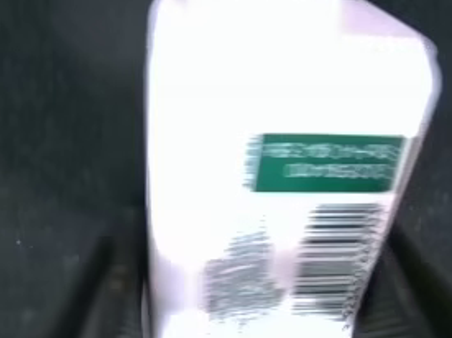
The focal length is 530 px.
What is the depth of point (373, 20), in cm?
8.2
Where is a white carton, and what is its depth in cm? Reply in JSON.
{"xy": [296, 84], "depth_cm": 7.4}
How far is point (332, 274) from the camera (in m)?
0.094
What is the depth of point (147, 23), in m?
0.102
